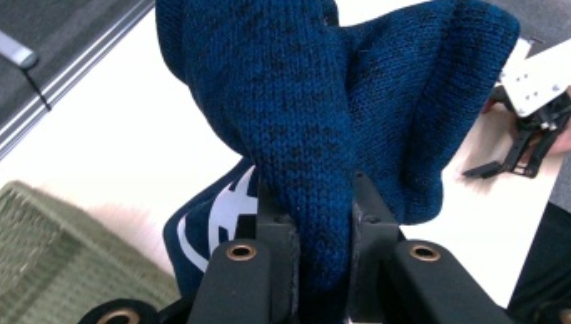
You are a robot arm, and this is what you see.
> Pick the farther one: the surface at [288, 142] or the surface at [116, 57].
the surface at [116, 57]
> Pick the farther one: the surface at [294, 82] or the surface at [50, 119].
the surface at [50, 119]
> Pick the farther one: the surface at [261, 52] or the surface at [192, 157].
the surface at [192, 157]
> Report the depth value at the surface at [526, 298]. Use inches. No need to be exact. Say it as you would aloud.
nineteen inches
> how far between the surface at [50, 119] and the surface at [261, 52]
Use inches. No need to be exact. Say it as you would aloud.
nineteen inches
